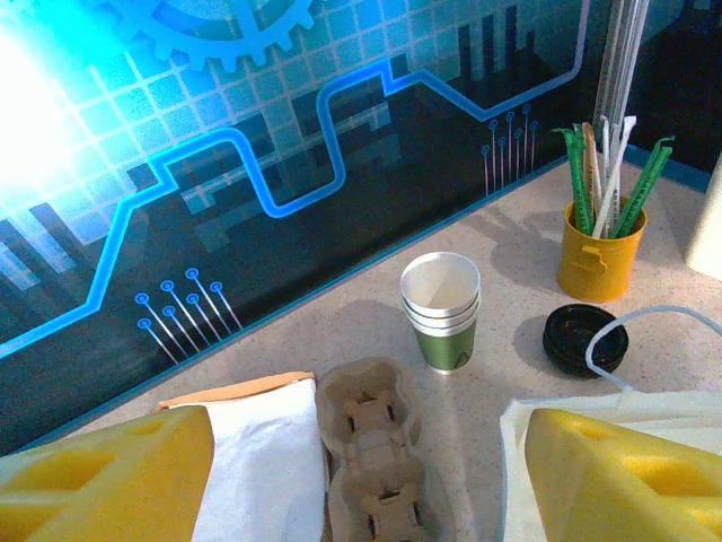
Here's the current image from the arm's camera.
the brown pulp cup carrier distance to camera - 0.431 m
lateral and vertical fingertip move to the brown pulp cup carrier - right by 0.021 m and down by 0.322 m
